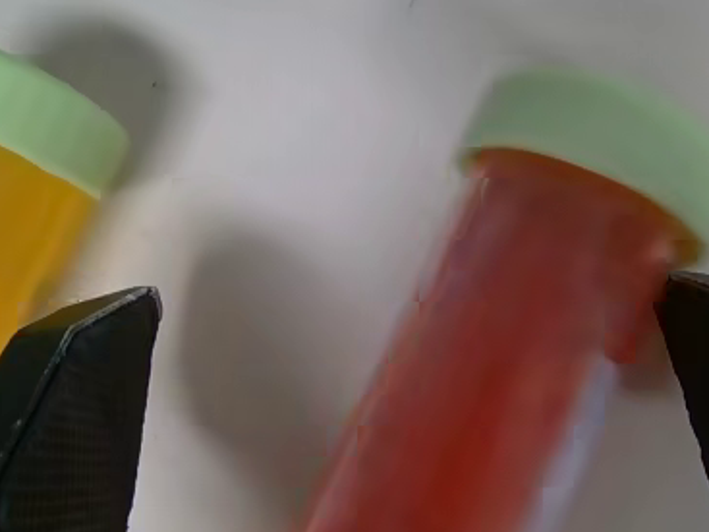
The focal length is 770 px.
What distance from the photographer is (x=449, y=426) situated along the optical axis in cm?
9.2

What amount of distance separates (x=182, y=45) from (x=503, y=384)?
80 mm

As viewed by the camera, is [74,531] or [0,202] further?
[0,202]

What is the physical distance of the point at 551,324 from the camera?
0.302 feet

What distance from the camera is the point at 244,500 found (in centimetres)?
11.2

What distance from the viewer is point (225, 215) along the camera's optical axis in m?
0.123

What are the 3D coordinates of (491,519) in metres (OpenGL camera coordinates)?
(0.016, -0.030, -0.091)

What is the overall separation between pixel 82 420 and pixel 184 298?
46 mm

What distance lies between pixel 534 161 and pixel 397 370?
3.2 centimetres

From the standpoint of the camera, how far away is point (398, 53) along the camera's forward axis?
12.5 centimetres

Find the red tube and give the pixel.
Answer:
(493, 389)

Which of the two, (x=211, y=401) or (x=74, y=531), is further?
(x=211, y=401)

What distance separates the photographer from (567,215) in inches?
3.67

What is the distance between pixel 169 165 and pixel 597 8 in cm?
7.3

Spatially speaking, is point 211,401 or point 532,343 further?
point 211,401

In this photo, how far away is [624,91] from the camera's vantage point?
0.095 m

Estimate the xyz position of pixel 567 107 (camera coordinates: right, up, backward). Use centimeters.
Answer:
(2.6, 2.0, -9.5)

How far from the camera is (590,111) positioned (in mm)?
94
